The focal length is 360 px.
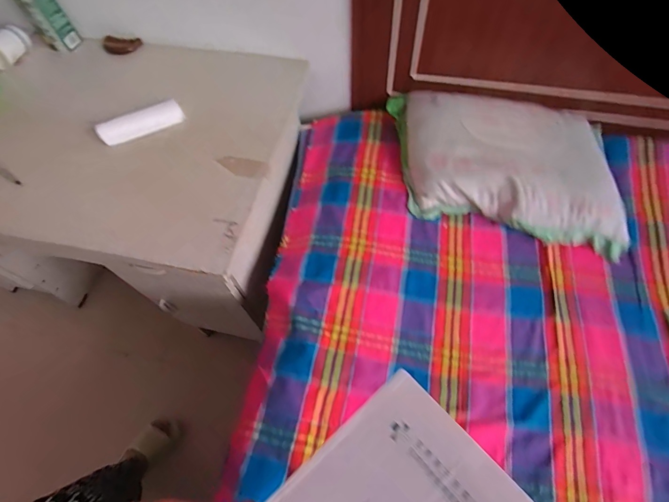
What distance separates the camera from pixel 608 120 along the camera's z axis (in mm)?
752

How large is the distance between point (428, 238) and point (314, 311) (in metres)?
0.266

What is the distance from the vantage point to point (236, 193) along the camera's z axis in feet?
2.072

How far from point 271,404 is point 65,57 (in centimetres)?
93.7

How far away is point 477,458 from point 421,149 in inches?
22.88

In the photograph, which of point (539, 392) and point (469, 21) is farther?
point (469, 21)

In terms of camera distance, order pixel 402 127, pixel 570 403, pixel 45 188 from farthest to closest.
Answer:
pixel 402 127 → pixel 45 188 → pixel 570 403

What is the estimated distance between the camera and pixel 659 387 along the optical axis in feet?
1.888

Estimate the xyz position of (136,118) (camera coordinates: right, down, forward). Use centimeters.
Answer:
(-38.5, -25.7, 70.8)

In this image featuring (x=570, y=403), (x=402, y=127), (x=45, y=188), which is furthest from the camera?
(x=402, y=127)

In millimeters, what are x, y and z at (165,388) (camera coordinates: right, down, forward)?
(-650, 527, 1398)

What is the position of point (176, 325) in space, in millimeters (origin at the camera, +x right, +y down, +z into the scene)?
(-619, 290, 1427)

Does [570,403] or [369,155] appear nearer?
[570,403]

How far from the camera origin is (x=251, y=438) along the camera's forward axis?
0.548 metres

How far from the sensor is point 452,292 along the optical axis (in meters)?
0.657

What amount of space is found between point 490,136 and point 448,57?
18.8cm

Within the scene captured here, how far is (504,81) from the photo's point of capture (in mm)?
758

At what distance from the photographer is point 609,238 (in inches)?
26.48

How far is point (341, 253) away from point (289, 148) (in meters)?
0.323

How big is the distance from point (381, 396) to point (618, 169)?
2.342 feet

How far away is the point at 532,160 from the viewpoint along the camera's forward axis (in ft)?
2.245

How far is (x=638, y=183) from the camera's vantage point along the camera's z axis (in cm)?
73.1
